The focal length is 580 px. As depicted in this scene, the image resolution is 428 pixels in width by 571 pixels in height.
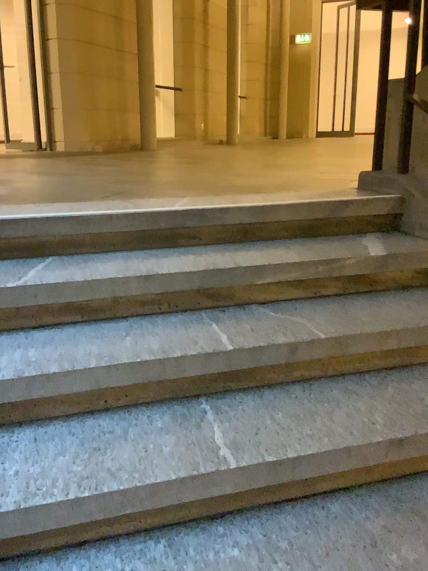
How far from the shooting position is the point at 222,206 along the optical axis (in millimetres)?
2254

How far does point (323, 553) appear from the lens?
51.4 inches

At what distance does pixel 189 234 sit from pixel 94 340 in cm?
69

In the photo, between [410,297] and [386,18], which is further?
[386,18]

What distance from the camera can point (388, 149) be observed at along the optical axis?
2696mm

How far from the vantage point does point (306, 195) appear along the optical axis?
250 centimetres

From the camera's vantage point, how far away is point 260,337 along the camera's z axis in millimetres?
1713

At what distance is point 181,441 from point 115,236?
3.03ft

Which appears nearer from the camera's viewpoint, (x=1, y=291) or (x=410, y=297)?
(x=1, y=291)

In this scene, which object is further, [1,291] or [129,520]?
[1,291]

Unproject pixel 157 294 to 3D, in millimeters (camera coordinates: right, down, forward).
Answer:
(-187, 28, 1898)

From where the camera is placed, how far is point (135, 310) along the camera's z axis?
1.88 metres

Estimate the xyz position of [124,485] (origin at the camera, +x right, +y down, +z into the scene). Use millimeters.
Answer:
(-198, 440, 1290)

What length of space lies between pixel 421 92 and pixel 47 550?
91.7 inches

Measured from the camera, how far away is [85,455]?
139cm

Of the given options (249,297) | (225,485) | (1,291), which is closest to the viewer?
(225,485)

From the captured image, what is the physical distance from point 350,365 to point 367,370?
8cm

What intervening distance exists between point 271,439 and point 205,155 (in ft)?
12.2

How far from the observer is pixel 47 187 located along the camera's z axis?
8.98ft

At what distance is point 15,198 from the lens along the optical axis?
2377 mm

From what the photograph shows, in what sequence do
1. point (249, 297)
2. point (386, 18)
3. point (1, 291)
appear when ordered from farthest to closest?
point (386, 18), point (249, 297), point (1, 291)

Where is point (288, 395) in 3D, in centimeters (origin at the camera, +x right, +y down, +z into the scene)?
(21, 32, 171)

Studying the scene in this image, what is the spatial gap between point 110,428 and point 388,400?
78 cm
